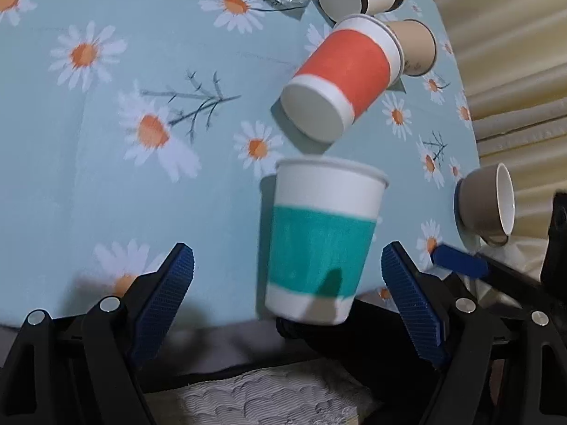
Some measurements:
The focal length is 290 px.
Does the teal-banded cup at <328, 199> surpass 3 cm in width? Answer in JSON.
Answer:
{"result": true}
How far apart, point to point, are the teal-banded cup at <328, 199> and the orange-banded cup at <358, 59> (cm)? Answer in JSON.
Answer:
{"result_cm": 11}
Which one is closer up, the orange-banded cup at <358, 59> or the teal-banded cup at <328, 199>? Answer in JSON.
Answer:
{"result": "teal-banded cup"}
